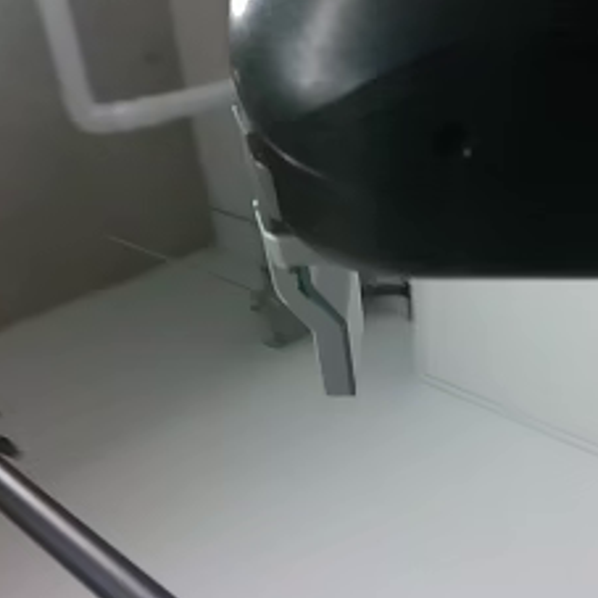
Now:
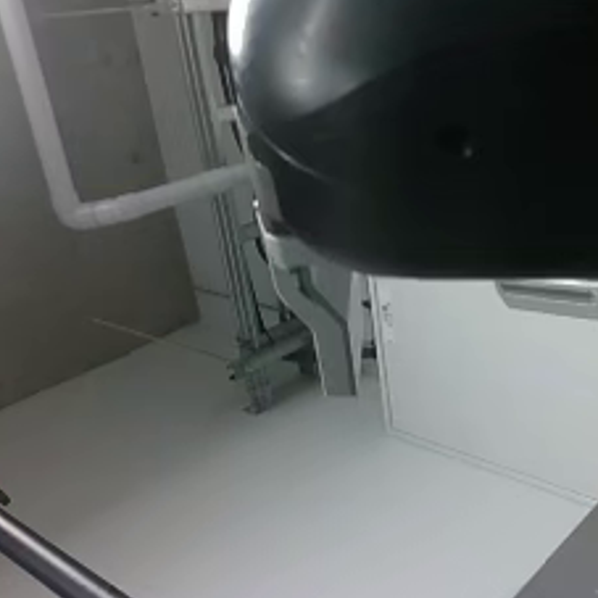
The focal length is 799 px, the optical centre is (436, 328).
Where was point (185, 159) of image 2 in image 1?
[205, 63]
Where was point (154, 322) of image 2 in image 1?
[168, 242]
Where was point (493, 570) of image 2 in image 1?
[536, 530]
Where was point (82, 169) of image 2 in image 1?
[97, 65]
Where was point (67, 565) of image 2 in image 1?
[92, 543]
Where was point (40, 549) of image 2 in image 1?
[58, 520]
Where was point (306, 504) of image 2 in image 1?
[333, 447]
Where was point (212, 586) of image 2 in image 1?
[232, 530]
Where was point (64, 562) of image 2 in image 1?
[88, 539]
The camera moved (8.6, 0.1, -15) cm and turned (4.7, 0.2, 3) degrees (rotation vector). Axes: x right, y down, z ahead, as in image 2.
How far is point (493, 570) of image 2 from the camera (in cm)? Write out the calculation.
Same point in image 1: (536, 530)
Lens distortion: small
Corrected for the turn = (536, 530) rotated by (-4.7, -0.2, -3) degrees = (548, 596)
Parallax in x = 548 - 493 = 55 px
Pixels from centre = 548 - 436 = 112 px
Depth = (focal length * move right - pixels from centre * move ahead) / parallax = (799 * 8.6 - 112 * (-15)) / 55 = (6871.4 - (-1680)) / 55 = 8551.4 / 55 = 155.5 cm
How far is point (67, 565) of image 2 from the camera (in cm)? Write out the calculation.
Same point in image 1: (92, 543)
Lens distortion: small
Corrected for the turn = (92, 543) rotated by (-4.7, -0.2, -3) degrees = (93, 634)
Parallax in y = 634 - 565 = 69 px
Pixels from centre = 634 - 328 = 306 px
Depth = (focal length * move down - pixels from centre * move ahead) / parallax = (799 * 0.1 - 306 * (-15)) / 69 = (79.9 - (-4590)) / 69 = 4669.9 / 69 = 67.7 cm
